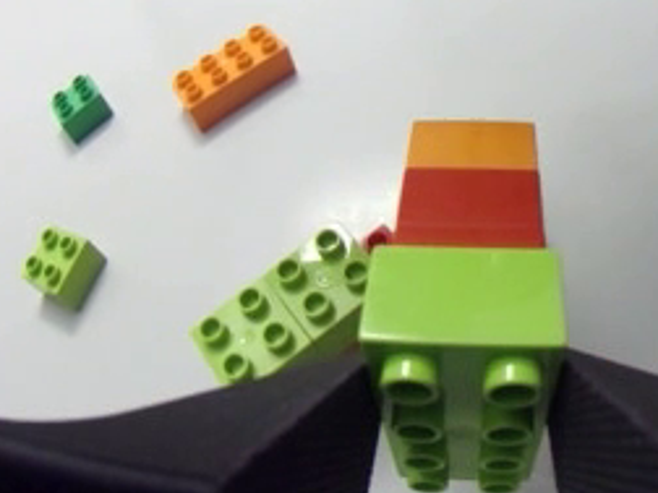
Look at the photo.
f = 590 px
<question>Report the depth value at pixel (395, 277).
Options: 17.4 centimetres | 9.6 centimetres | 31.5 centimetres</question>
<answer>9.6 centimetres</answer>
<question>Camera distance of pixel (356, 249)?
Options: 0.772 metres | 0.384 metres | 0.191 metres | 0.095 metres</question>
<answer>0.191 metres</answer>
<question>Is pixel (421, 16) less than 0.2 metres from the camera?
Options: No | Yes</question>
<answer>No</answer>
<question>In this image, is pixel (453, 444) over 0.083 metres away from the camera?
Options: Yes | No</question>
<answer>Yes</answer>
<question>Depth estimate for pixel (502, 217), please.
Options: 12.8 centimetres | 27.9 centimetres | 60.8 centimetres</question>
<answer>12.8 centimetres</answer>
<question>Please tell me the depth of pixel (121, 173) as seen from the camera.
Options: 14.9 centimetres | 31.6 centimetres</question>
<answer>31.6 centimetres</answer>
